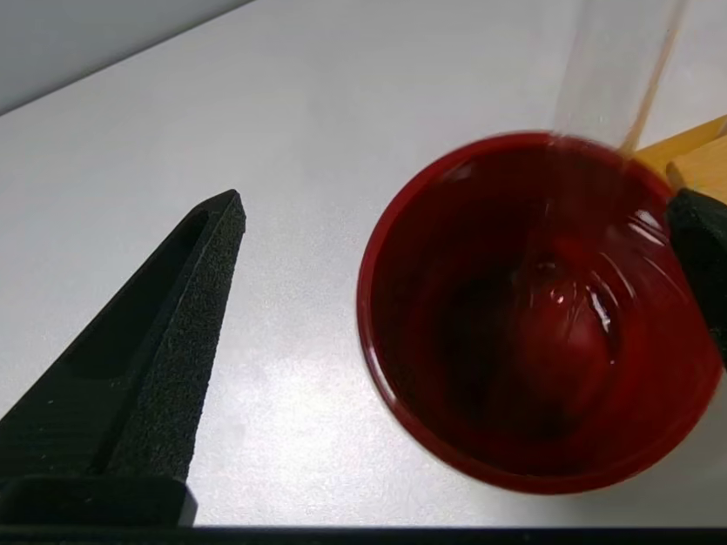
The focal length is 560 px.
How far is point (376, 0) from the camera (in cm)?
27.2
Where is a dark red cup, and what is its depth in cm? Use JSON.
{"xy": [572, 367], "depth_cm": 17.9}
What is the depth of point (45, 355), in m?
0.254
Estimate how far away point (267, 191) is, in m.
0.254
